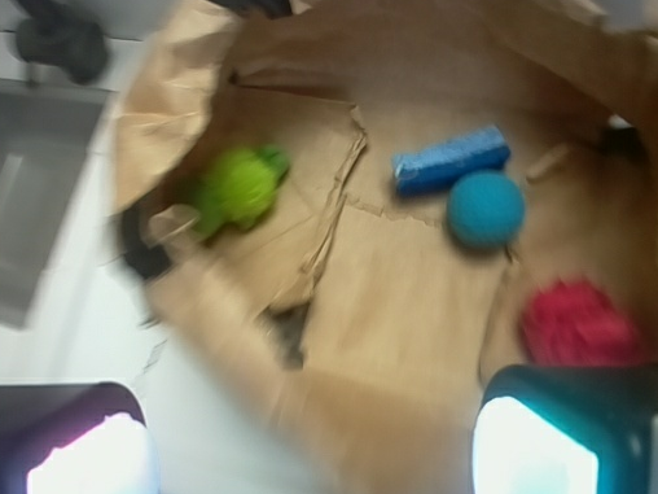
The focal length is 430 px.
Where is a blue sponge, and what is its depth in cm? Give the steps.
Location: (431, 169)
Edges: (396, 179), (507, 145)
Size in the image = √((507 − 396)² + (179 − 145)²) = 116 px
True size ≈ 6.8 cm
Depth = focal length × true size / size in the image = 430 × 6.8 / 116 = 25.2 cm
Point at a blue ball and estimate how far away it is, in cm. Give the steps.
Location: (486, 204)
Edges: (447, 210), (523, 210)
Size in the image = 523 − 447 = 76 px
True size ≈ 3.9 cm
Depth = focal length × true size / size in the image = 430 × 3.9 / 76 = 22.1 cm
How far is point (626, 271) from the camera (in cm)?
22.6
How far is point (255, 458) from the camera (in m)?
0.237
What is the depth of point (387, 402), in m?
0.234
